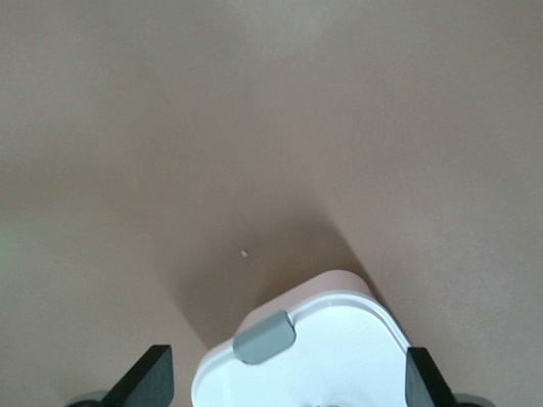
| the lid at 321,361 horizontal offset from tool tip | 0.018 m to the right |
| forward gripper travel left to the lid at 321,361 | 0.231 m |
